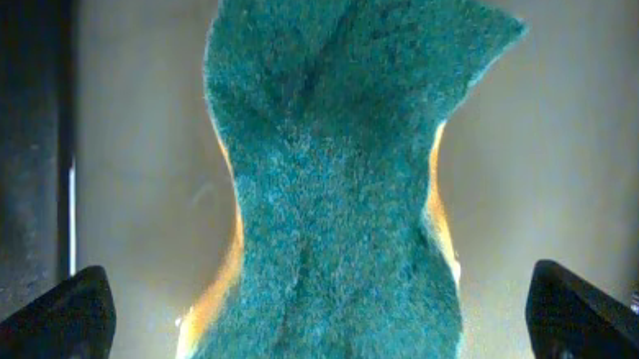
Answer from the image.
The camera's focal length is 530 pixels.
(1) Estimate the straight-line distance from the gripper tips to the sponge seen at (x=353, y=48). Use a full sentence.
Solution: Measured at the fingertips, my distance to the sponge seen at (x=353, y=48) is 0.054 metres.
